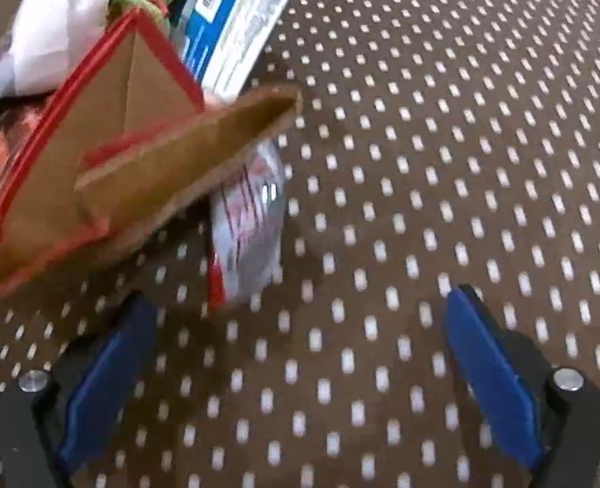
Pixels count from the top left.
From where the picture was taken, pixel (325, 467) is about 11 centimeters away.
Comparing pixel (187, 368) and pixel (211, 68), the more distant object is pixel (211, 68).
Between pixel (288, 68) and pixel (562, 100), the one lying at greater depth is pixel (288, 68).
Pixel (403, 134) lies at roughly 16 centimeters from the camera.
The z-distance from the camera to pixel (437, 303) is 13 centimeters.
